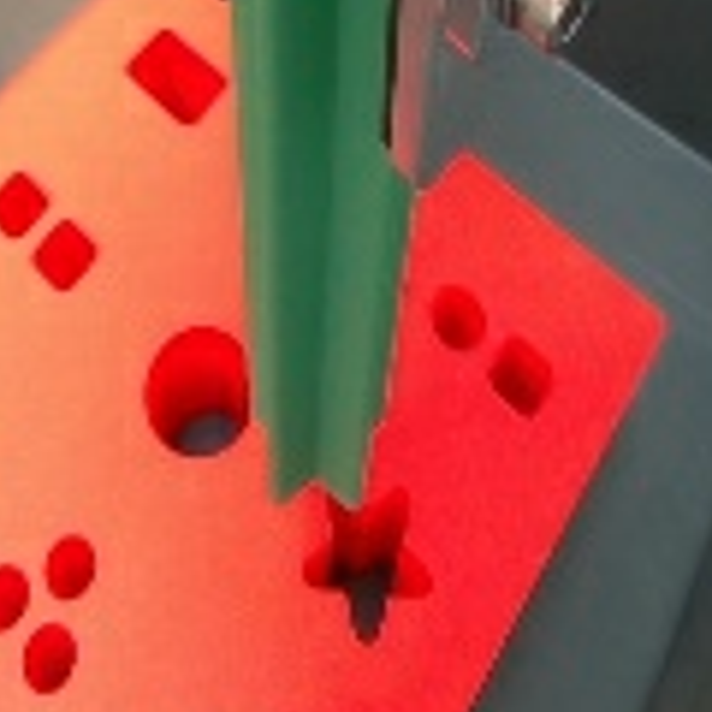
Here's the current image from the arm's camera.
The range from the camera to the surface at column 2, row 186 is 32.1 cm.
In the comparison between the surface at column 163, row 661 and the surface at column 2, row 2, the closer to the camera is the surface at column 163, row 661.
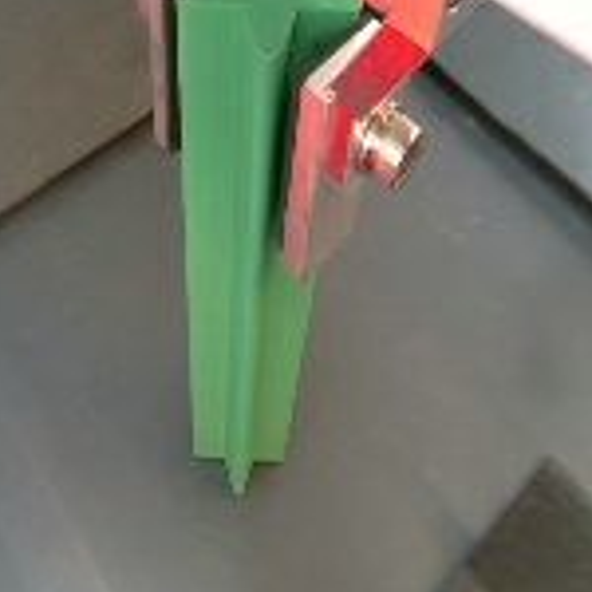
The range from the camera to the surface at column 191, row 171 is 15.2 cm.
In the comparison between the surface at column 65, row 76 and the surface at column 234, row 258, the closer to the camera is the surface at column 234, row 258.
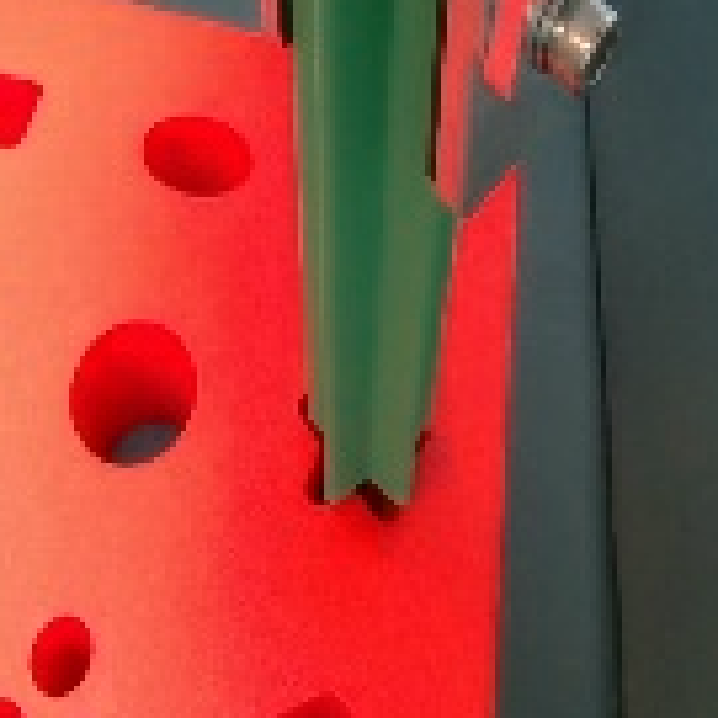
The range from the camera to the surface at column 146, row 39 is 29.2 cm.
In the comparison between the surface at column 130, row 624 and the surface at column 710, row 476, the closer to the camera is the surface at column 130, row 624.
